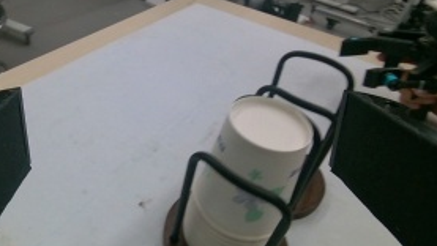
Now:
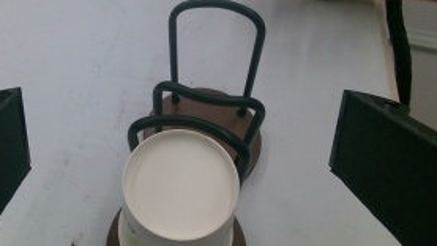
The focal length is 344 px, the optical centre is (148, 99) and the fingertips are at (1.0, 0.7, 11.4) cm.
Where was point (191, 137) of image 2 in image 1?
[281, 108]
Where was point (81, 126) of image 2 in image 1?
[173, 132]
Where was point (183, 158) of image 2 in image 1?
[272, 118]
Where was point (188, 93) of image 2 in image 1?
[284, 94]
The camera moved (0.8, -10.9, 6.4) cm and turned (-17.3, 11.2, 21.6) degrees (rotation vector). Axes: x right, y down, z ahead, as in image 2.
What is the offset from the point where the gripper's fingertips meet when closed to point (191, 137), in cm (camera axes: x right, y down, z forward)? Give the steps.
Same point in image 1: (281, 108)
Lens distortion: small
Corrected for the turn = (281, 108) rotated by (17.3, -11.2, -21.6) degrees = (189, -32)
Shift in y = -32 - 137 = -169 px
Pixels from centre = -32 - 99 = -131 px
Depth = (focal length * move down - pixels from centre * move ahead) / shift = (344 * (-10.9) - (-131) * 6.4) / (-169) = (-3749.6 - (-838.4)) / (-169) = -2911.2 / (-169) = 17.2 cm
Right of the camera = (x - centre x) * depth / focal length = (191 - 148) * 17.2 / 344 = 2.1 cm
Down from the camera = (y - centre y) * depth / focal length = (137 - 99) * 17.2 / 344 = 1.9 cm
Offset = (right, down, depth) - fingertips = (2.1, 1.9, 17.2) - (1.0, 0.7, 11.4) = (1.1, 1.2, 5.8) cm
Is that point where the fingertips would close? no
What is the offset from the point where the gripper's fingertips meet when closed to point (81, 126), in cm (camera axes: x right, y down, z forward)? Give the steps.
Same point in image 1: (173, 132)
Lens distortion: small
Corrected for the turn = (173, 132) rotated by (17.3, -11.2, -21.6) degrees = (97, 30)
Shift in y = 30 - 126 = -96 px
Pixels from centre = 30 - 99 = -69 px
Depth = (focal length * move down - pixels from centre * move ahead) / shift = (344 * (-10.9) - (-69) * 6.4) / (-96) = (-3749.6 - (-441.6)) / (-96) = -3308 / (-96) = 34.5 cm
Right of the camera = (x - centre x) * depth / focal length = (81 - 148) * 34.5 / 344 = -6.7 cm
Down from the camera = (y - centre y) * depth / focal length = (126 - 99) * 34.5 / 344 = 2.7 cm
Offset = (right, down, depth) - fingertips = (-6.7, 2.7, 34.5) - (1.0, 0.7, 11.4) = (-7.7, 2.0, 23.1) cm
Is that point where the fingertips would close? no
